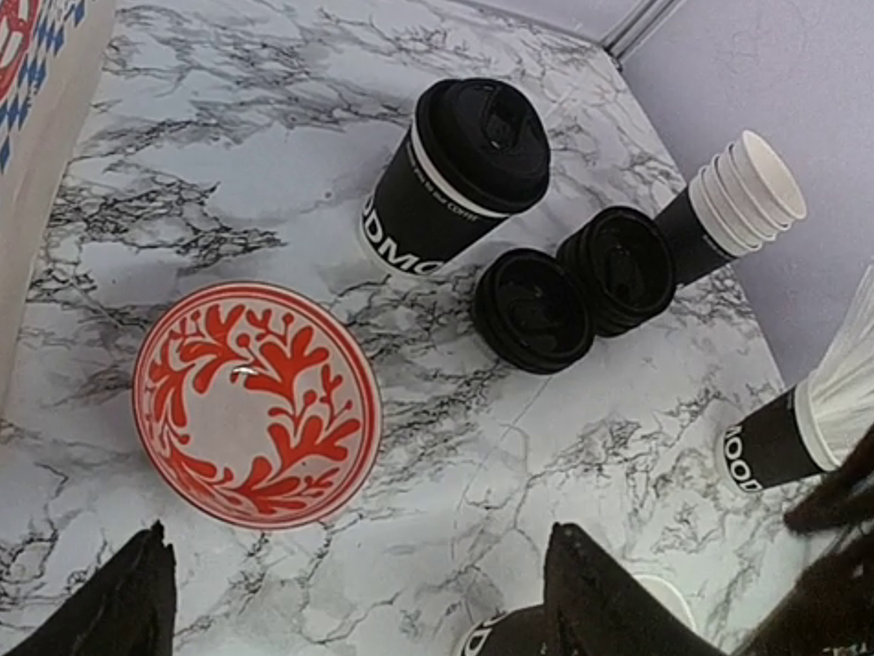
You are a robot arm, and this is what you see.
### Along the approach axis only, how far from the fingertips to the red patterned bowl at (257, 410) in inches?
7.0 inches.

### From the wrist camera, does the black lid at (481, 131) show up left or right of the gripper?
Right.

### how far left-right is the red patterned bowl at (257, 410) relative to the hand
Answer in inches.
Left 2.0 inches.

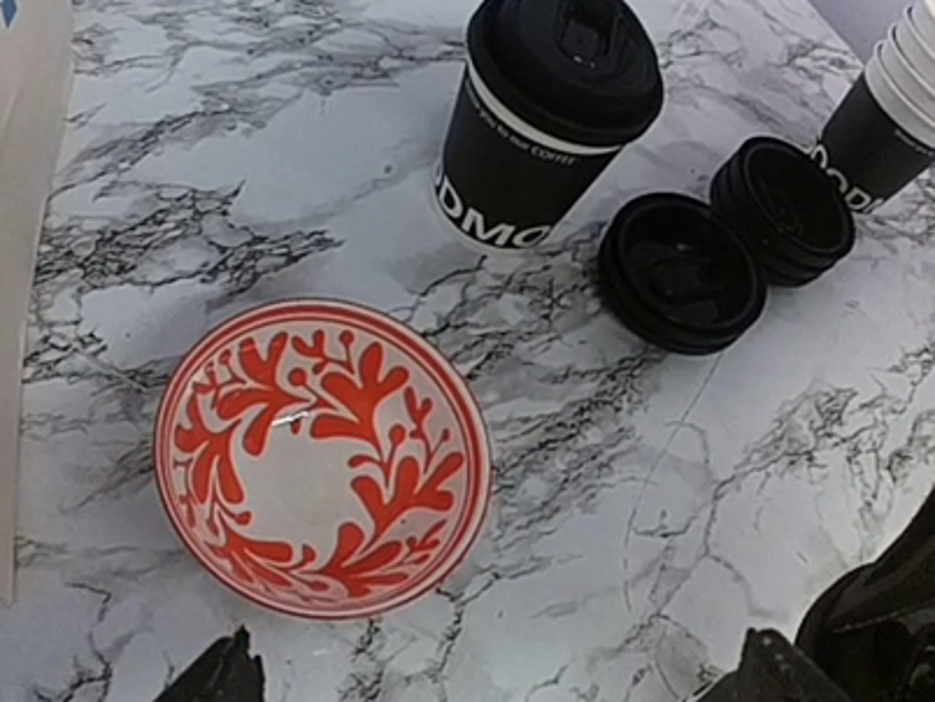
### Along the approach axis only, how far from the fingertips to the red patterned bowl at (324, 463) in inches?
6.8 inches.

### From the wrist camera, does the red patterned bowl show up left or right of the gripper?
Left.

### how far left-right is the black lid at (557, 45) relative to the hand
Answer in inches.
Right 1.0 inches.

